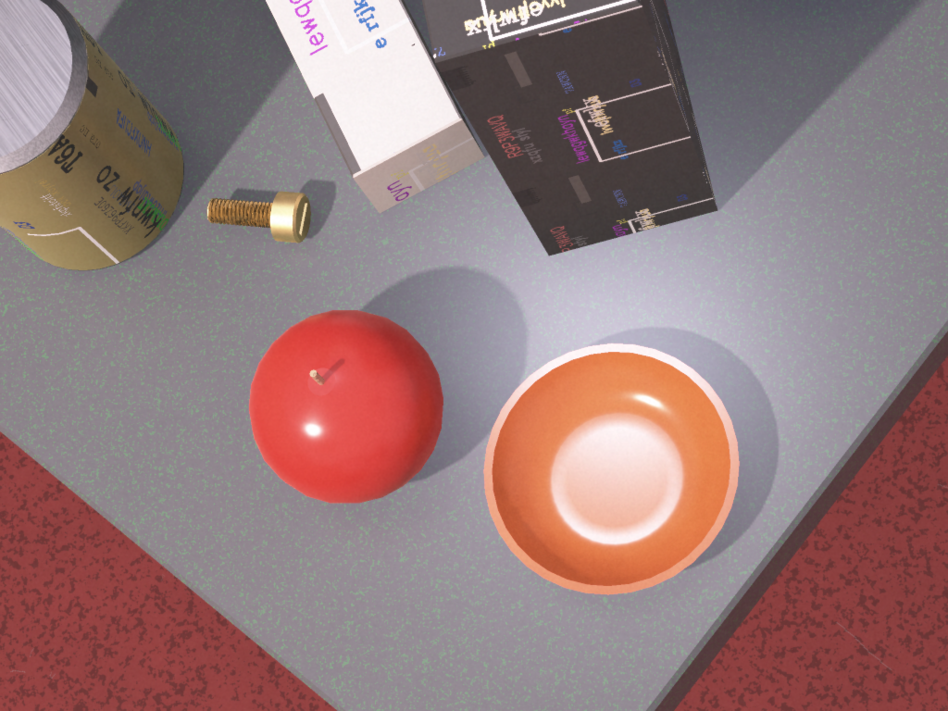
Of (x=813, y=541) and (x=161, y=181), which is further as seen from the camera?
(x=813, y=541)

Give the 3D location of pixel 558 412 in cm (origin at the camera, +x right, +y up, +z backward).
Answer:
(3.1, -2.1, -88.0)

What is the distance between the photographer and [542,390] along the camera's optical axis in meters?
0.876

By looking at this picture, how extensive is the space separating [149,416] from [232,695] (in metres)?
0.641

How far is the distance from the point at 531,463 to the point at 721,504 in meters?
0.073

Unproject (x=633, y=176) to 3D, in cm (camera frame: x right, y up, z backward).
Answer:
(5.6, 6.3, -85.0)

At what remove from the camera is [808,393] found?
0.868 m

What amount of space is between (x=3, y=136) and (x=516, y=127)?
0.607ft

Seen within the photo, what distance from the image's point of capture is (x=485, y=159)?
92.3 cm

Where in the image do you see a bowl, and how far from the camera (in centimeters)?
[611, 468], 87.2 centimeters

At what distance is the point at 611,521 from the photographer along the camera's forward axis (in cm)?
86.7

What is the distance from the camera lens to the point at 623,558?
860mm

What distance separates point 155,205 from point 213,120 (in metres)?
0.049

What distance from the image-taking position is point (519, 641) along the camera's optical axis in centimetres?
86.6

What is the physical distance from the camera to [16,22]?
85.8 cm

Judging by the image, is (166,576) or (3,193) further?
(166,576)

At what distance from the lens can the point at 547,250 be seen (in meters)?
0.900

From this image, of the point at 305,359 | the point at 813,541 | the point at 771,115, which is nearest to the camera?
the point at 305,359
